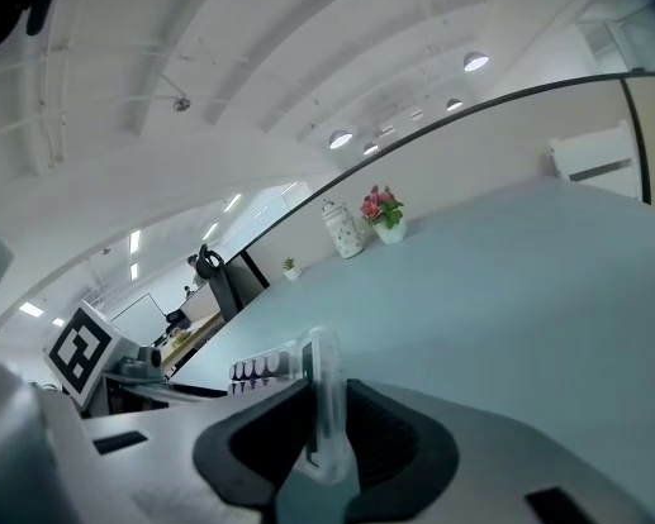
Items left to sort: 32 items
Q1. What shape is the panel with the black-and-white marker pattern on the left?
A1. The marker panel is square.

Q2. Judging by depth only, is the surface at [388, 280] nearer to the viewer than the surface at [246, 217]? Yes or no?
A2. yes

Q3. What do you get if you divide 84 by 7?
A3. Dividing 84 by 7 gives 12.

Q4. The surface at [393, 123] or the spot @ [322, 403]: which one is nearer the camera?
A4. the spot @ [322, 403]

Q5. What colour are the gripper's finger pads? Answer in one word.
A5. Black

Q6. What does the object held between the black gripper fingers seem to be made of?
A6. Clear plastic

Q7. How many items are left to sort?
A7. There are 32 items left to sort.

Q8. Where along the depth axis is the surface at [179, 137], counting from the camera?
A8. 2.27 metres

